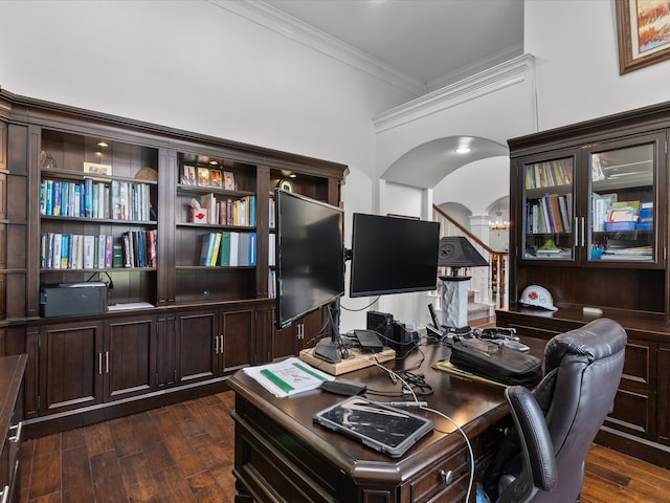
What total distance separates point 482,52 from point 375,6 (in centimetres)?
158

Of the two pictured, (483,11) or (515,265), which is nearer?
(515,265)

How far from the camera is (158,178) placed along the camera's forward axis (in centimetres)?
274

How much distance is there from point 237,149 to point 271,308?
1487 mm

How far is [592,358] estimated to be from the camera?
2.84ft

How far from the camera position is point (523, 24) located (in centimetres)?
338

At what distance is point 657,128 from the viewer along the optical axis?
86.2 inches

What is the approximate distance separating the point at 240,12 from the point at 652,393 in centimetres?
435

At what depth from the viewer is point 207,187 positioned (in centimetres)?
301

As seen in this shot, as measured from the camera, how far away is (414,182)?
4848 millimetres

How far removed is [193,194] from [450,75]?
12.3 feet

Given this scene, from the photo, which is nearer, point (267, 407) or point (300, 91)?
point (267, 407)

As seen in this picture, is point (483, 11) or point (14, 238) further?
point (483, 11)

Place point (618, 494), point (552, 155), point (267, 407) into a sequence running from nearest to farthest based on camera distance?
point (267, 407)
point (618, 494)
point (552, 155)

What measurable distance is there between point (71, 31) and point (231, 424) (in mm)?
3060

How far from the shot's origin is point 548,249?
273cm

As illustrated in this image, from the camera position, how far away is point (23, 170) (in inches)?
88.2

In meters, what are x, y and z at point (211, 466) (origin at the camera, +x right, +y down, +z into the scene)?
(-0.71, 1.24, 2.03)

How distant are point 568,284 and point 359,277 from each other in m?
2.16

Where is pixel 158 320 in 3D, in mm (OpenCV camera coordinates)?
(-1376, 535, 2740)

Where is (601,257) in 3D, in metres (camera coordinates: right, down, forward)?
(1.86, 0.04, 2.45)

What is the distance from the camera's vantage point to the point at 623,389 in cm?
216

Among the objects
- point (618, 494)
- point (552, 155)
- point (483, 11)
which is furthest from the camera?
point (483, 11)
